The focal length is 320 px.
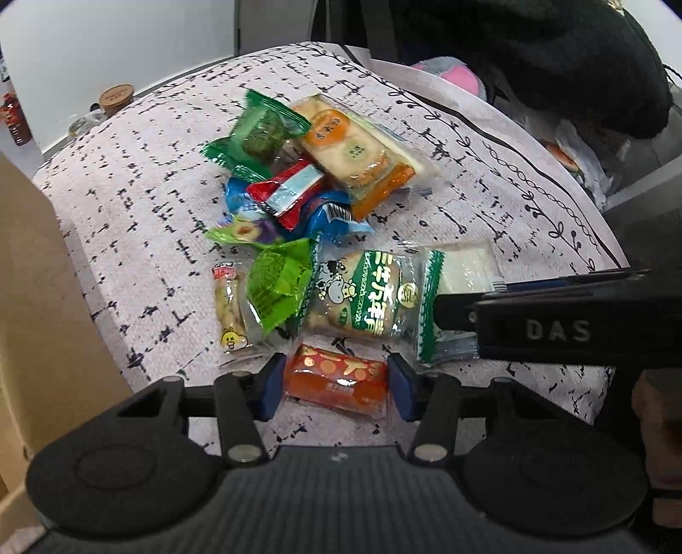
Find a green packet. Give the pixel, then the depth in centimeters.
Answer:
(260, 132), 17.0 centimeters

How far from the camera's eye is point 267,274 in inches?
5.95

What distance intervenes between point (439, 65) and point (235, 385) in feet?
1.17

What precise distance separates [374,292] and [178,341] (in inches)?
4.47

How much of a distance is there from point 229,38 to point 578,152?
4.526 feet

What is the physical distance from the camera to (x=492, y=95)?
0.35m

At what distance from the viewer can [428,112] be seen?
252mm

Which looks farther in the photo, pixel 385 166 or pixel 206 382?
pixel 385 166

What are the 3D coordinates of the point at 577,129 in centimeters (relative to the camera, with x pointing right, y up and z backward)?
(35.6, 23.0, -32.8)

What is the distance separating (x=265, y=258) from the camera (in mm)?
155

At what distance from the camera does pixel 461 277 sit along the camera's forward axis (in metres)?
0.17

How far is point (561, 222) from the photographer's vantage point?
22.7cm

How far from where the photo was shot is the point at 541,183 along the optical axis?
0.25m

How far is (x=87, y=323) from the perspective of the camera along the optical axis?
13.7cm

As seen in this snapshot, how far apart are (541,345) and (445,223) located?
0.15m

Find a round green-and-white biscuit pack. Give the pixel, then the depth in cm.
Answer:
(362, 298), 16.4 cm

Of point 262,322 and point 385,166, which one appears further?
point 385,166

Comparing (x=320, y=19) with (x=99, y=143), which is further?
(x=320, y=19)

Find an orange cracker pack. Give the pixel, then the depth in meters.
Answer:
[353, 149], 0.181 meters

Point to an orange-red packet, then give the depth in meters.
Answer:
(336,379), 0.143 meters

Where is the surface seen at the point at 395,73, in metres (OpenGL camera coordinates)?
(0.065, 0.237, -0.296)
